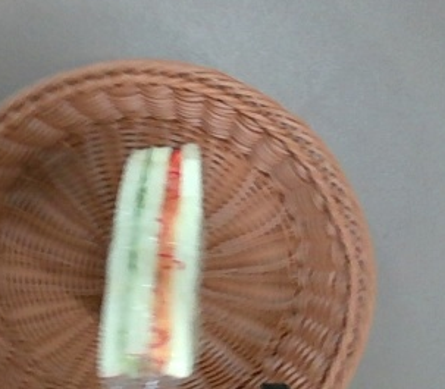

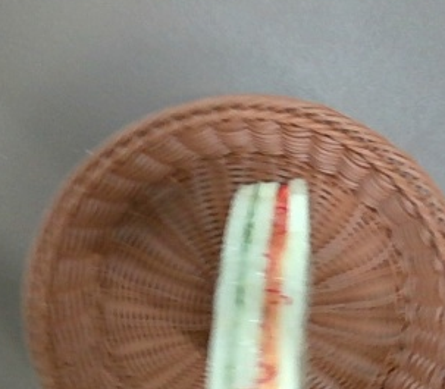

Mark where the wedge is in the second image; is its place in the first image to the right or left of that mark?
left
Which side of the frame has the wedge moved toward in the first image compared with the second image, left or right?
left
